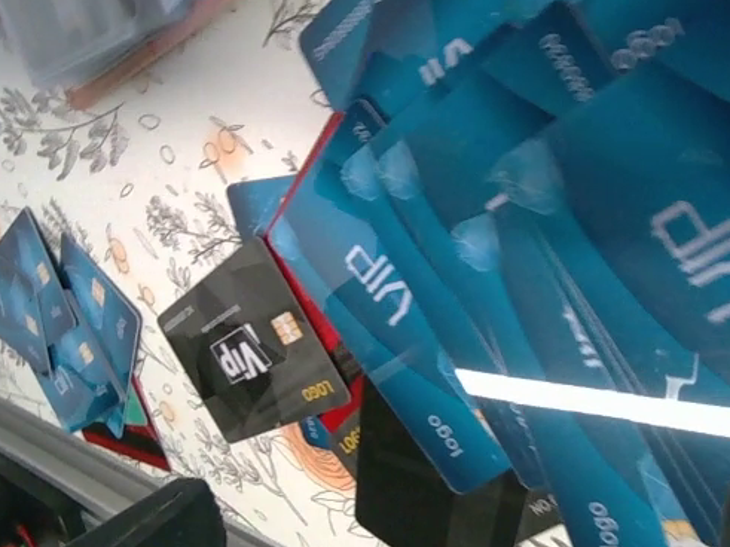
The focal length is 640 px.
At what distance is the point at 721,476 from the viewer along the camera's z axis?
10.7 centimetres

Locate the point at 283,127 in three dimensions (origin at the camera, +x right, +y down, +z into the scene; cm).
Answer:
(-2.0, -3.7, 16.7)

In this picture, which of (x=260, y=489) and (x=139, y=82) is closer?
(x=139, y=82)

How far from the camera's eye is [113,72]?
0.20m

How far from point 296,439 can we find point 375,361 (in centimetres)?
6.1

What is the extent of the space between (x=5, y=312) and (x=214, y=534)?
29.1cm

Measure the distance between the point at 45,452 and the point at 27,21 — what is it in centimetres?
30.0

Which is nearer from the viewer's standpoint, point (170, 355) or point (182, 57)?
point (182, 57)

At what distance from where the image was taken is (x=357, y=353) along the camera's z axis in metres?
0.17

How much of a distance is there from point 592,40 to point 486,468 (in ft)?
0.32

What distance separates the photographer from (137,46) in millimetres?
185

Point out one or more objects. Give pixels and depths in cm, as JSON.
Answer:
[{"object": "black VIP card", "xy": [256, 353], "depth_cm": 20.8}]

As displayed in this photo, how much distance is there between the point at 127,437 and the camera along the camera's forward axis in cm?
31.0

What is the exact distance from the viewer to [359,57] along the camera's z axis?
0.14 m

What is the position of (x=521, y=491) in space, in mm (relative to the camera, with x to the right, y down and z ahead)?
(38, 53, 150)

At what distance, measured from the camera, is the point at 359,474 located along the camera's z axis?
19.3cm

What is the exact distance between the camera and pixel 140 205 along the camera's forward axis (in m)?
0.23
